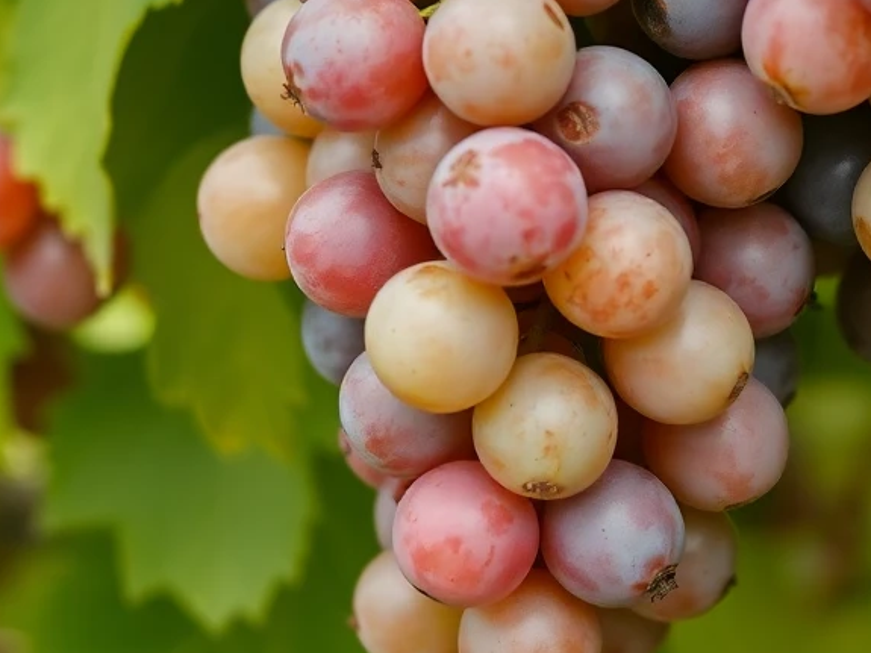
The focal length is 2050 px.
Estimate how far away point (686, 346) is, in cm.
20.8
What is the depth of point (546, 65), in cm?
20.1
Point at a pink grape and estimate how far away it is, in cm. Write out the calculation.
Position in the image: (506, 205)
Endpoints: (424, 208), (585, 203)
Span in pixels = sqrt((585 - 424)^2 + (208 - 203)^2) = 161 px
Real span ≈ 1.5 cm
Distance from the camera = focal length * real span / span in pixels = 2050 * 1.5 / 161 = 19.1 cm
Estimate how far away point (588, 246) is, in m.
0.203
